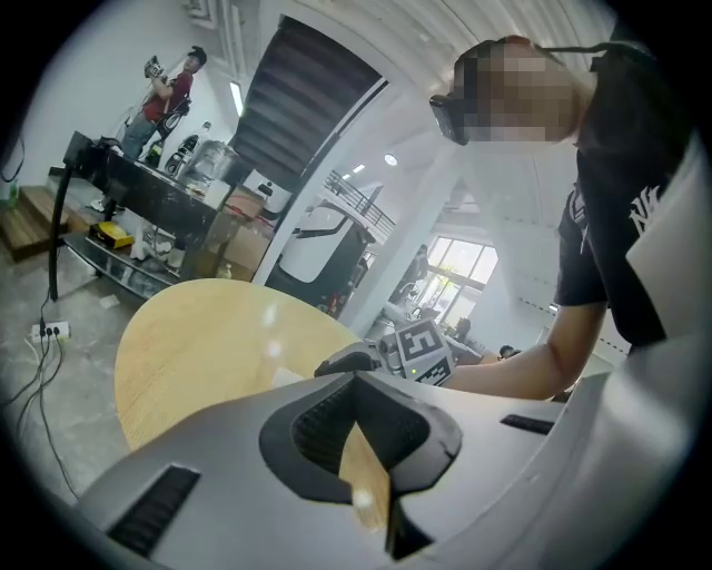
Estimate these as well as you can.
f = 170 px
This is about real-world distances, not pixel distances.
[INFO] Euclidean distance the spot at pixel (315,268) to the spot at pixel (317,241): 27 cm
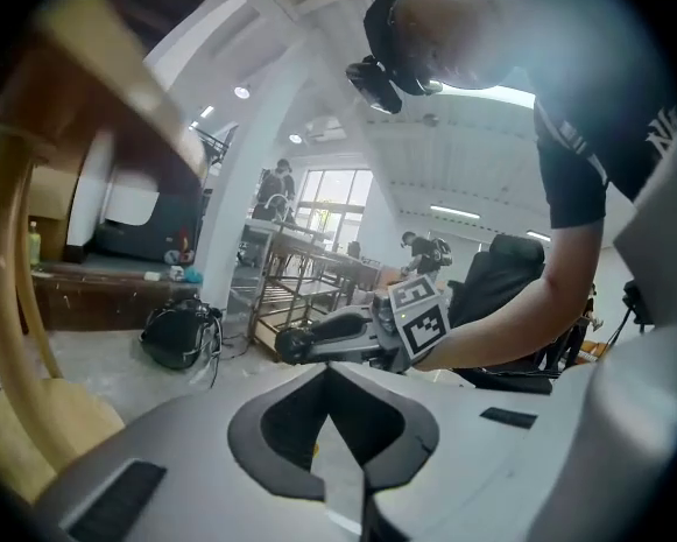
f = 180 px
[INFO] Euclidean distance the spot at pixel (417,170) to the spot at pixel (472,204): 154 cm
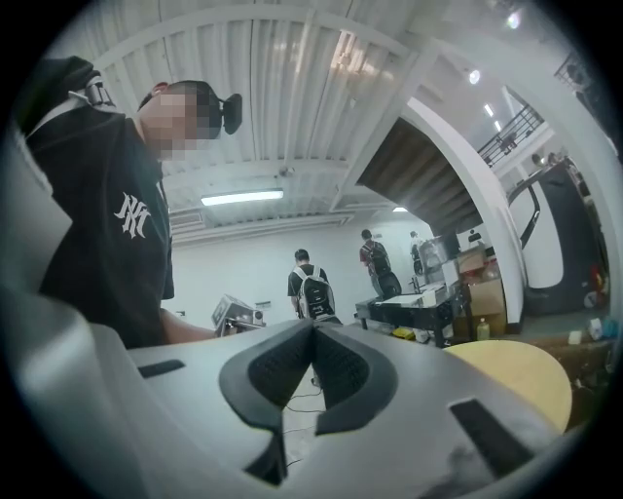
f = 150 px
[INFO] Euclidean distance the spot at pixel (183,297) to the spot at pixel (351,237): 410 cm
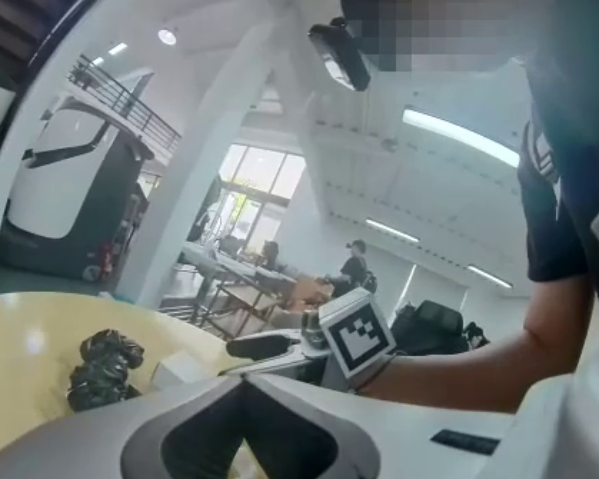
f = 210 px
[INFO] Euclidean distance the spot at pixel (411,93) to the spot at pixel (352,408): 259 cm
